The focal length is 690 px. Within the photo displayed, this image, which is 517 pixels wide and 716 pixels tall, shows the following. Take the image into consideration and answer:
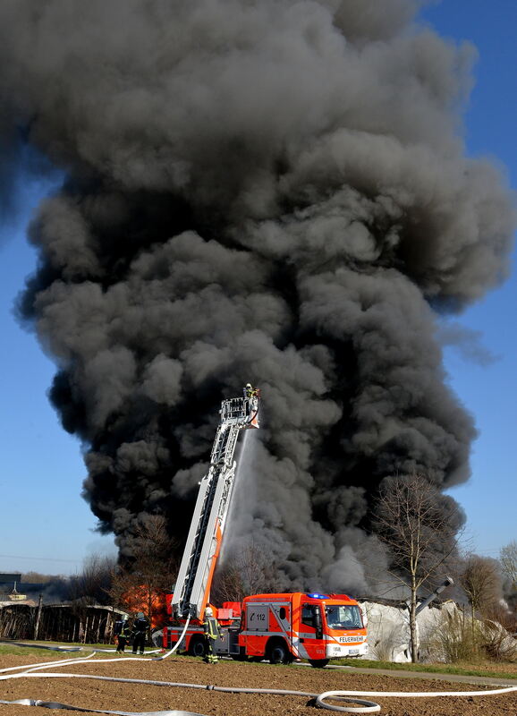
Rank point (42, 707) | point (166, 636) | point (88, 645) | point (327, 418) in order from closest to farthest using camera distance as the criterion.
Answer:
point (42, 707)
point (166, 636)
point (88, 645)
point (327, 418)

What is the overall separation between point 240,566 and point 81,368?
16211 millimetres

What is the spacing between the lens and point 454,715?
28.0 feet

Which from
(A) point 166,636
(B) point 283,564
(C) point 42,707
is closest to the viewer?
(C) point 42,707

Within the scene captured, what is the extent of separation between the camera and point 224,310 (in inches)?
1492

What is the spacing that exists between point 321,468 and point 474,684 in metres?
23.3

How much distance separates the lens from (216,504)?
1948 centimetres

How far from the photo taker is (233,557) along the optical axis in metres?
28.2

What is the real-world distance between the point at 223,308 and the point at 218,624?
2182 cm

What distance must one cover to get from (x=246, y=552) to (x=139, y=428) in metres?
10.5

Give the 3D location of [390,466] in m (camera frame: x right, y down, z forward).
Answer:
(6.43, 5.29, 33.47)

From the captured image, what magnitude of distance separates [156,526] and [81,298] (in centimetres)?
1461

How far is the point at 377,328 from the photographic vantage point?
3500 centimetres

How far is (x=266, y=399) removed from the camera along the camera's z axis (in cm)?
3328

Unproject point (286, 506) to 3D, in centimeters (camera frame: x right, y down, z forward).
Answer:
(131, 686, 3186)

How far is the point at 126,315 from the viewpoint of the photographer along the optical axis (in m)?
39.7

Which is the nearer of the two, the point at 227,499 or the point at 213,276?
the point at 227,499

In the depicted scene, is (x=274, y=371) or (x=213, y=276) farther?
(x=213, y=276)

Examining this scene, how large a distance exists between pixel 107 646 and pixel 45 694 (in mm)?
15458

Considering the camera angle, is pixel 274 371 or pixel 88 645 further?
pixel 274 371

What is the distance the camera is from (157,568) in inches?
1177

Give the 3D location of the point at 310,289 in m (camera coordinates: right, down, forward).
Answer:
(2.87, -3.75, 37.62)

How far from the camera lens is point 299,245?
3897 cm
